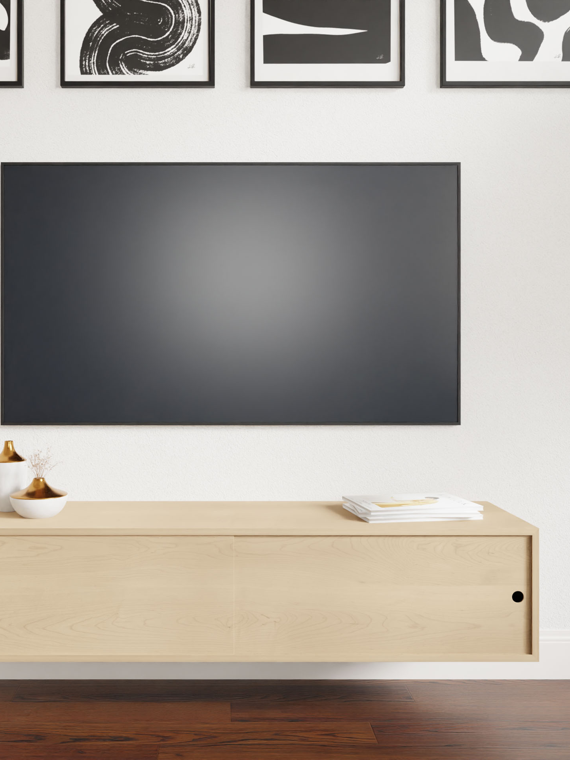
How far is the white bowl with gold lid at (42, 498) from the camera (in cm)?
176.9
